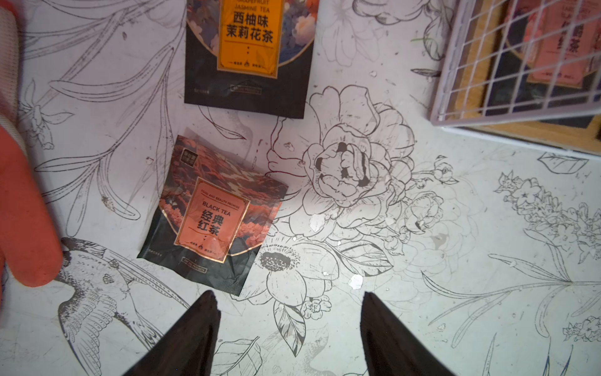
What's the distance from my viewpoint to the spot at (534,166)?

approximately 157 millimetres

Can you tell how far the spot at (444,126) is from the camera?

approximately 134 millimetres

The black-tea sachet at (212,221) — depth?

approximately 145 millimetres

What's the distance to the spot at (52,197) from the camera position?

approximately 142 millimetres

From the camera's viewpoint, is the spot at (314,254) closer in than the spot at (262,56)? Write 1 for yes and 0 for no.

0

What's the distance to the jasmine sachet at (248,55) from the camera position?

approximately 129 millimetres

Tell me how far it is between the spot at (52,197) and the black-tea sachet at (212,221).

approximately 109 millimetres

